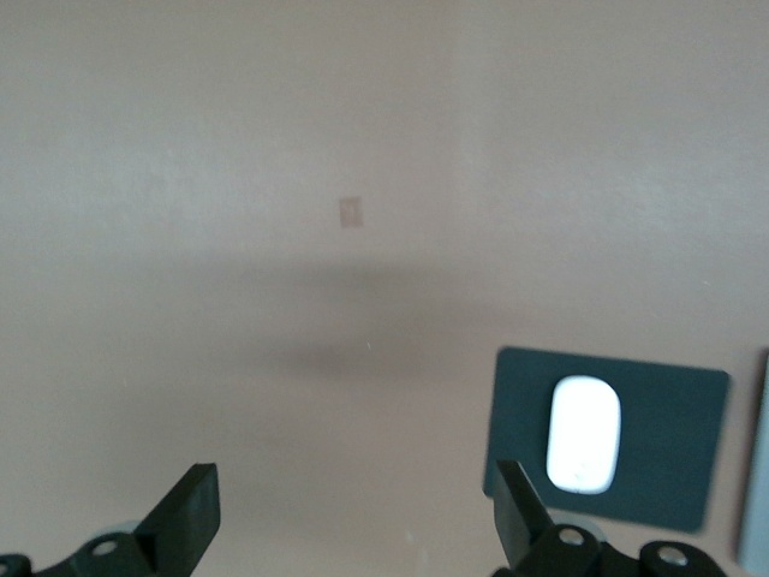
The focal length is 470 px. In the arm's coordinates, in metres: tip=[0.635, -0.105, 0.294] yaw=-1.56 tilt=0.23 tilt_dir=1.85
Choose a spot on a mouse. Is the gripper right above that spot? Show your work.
Mouse: at (585, 411)
Spot straight below the gripper: (447, 310)
Gap right in the picture ≈ 0.130 m
Gap up in the picture ≈ -0.091 m
Picture right, in the arm's axes = (cos(yaw), sin(yaw)) = (cos(-1.56), sin(-1.56)) = (0.011, -1.000)
Picture up, in the arm's axes = (-sin(yaw), cos(yaw)) = (1.000, 0.011)
Move = gap right · picture right + gap up · picture up = 0.130 · (0.011, -1.000) + (-0.091) · (1.000, 0.011) = (-0.090, -0.131) m
Target = tip + move = (0.635, -0.105) + (-0.090, -0.131) = (0.545, -0.236) m
Length of the move = √((-0.090)² + (-0.131)²) = 0.159 m
Lined up (within 0.02 m)? 0.159 ≥ 0.02, so no
